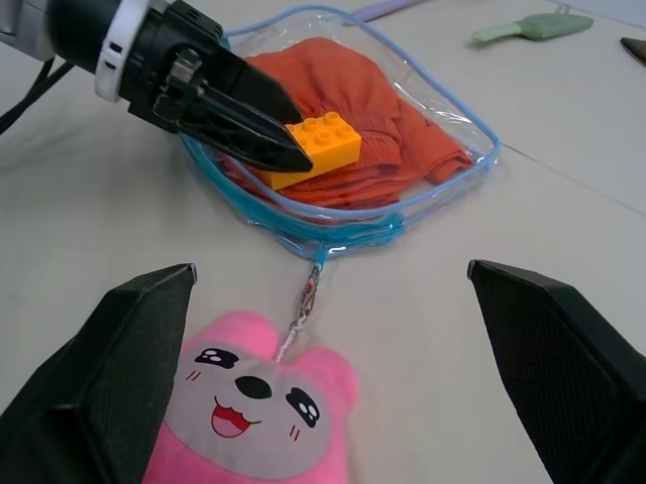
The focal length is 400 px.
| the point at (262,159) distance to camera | 8 in |
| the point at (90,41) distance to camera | 7 in |
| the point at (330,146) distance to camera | 9 in |
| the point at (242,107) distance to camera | 8 in |
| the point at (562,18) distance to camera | 20 in |
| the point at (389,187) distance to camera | 11 in |
